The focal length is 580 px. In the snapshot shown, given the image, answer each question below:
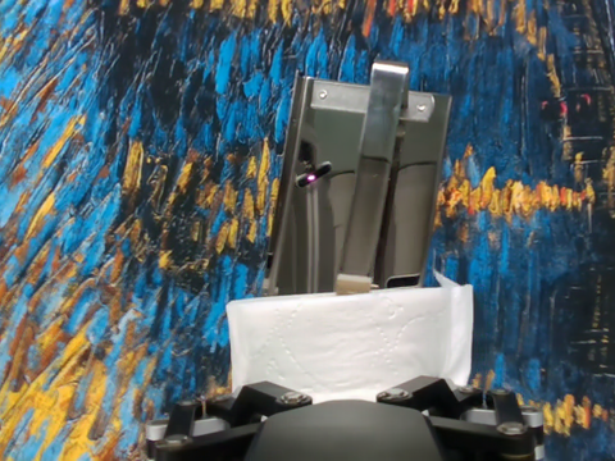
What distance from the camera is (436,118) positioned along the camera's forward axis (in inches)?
14.59

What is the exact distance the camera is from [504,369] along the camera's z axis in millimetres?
360

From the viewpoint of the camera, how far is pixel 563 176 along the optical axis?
1.215ft

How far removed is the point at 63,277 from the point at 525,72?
0.330 meters

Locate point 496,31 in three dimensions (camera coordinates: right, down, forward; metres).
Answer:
(0.126, -0.133, 0.382)

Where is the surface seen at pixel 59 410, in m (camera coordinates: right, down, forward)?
(-0.155, 0.113, 0.374)

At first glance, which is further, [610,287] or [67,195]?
[67,195]

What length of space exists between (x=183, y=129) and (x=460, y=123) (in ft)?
0.596

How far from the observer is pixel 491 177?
1.225 ft

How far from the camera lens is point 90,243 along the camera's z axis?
38.4cm

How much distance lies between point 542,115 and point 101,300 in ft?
1.018

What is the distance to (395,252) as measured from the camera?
1.208 ft

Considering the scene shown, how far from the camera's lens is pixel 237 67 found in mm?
389

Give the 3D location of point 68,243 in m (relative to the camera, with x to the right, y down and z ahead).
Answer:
(-0.153, 0.009, 0.386)

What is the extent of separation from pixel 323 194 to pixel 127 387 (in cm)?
17.4

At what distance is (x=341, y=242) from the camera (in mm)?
366

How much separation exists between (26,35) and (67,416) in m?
0.249

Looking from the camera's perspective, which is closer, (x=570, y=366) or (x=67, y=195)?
(x=570, y=366)

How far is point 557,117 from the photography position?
0.374m

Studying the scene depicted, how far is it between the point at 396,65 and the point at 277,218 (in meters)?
0.124
